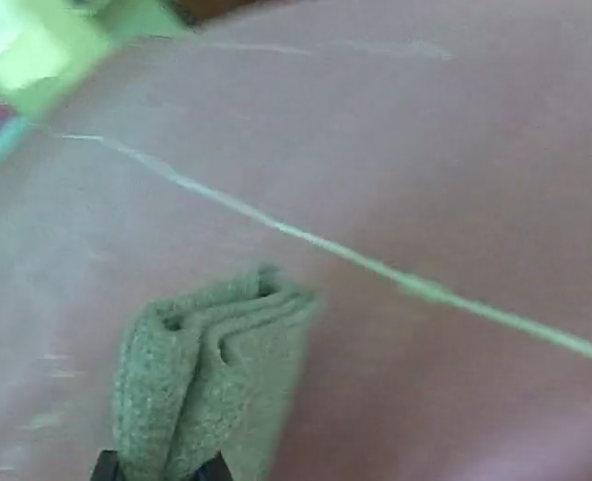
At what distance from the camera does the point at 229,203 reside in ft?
1.500

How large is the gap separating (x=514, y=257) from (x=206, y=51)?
1.991ft

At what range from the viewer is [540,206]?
265 mm

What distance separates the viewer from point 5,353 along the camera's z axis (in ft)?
1.738

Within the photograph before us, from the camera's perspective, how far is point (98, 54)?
195.6 cm

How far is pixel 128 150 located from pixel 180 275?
0.323 meters

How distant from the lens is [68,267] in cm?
57.6

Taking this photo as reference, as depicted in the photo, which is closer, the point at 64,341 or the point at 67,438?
the point at 67,438

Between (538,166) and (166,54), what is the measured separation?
0.764m

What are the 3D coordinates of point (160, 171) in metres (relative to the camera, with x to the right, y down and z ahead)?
(-0.116, -0.061, 0.593)

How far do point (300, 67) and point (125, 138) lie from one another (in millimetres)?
278

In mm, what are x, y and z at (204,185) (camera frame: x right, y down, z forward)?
(-66, -41, 503)

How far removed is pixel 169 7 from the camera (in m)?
2.447

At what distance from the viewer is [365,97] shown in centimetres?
43.7

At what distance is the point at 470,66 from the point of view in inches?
15.16
